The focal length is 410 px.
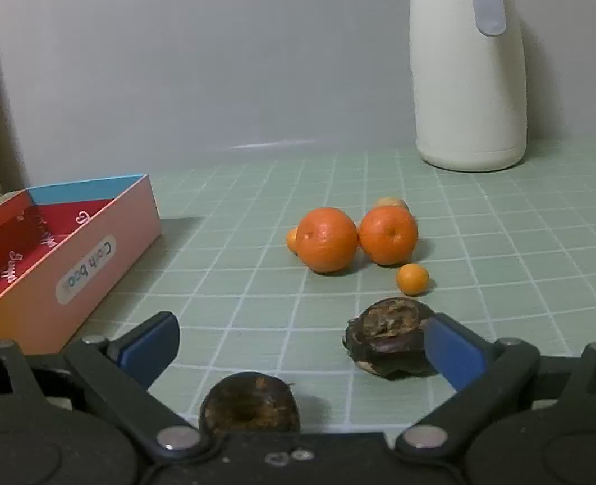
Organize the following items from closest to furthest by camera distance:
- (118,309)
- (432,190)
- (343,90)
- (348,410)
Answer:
(348,410), (118,309), (432,190), (343,90)

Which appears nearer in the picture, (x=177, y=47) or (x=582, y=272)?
(x=582, y=272)

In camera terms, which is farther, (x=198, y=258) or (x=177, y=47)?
(x=177, y=47)

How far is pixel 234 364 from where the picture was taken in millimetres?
218

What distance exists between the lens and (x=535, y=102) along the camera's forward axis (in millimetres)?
479

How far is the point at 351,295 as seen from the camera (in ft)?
0.855

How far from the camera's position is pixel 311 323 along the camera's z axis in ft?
0.794

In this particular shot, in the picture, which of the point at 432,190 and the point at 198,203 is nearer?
the point at 432,190

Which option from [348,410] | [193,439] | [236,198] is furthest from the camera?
[236,198]

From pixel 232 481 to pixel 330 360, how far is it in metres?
0.166

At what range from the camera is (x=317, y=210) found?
282 millimetres

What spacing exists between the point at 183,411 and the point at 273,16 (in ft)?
1.633

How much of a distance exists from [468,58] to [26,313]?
0.424 metres

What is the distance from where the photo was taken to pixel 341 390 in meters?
0.191

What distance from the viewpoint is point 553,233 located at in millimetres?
281

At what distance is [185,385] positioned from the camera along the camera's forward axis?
207mm

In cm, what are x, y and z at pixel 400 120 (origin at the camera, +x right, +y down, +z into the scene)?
(13.8, -16.2, 53.3)

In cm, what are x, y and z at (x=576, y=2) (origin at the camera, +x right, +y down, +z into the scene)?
(37.7, -31.7, 40.0)

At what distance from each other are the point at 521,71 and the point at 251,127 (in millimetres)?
371

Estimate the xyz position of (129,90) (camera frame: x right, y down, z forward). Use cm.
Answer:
(-26.8, -23.7, 59.1)

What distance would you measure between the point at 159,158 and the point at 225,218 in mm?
299

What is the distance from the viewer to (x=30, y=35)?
57.6 cm

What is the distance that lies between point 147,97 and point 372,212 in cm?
46.8
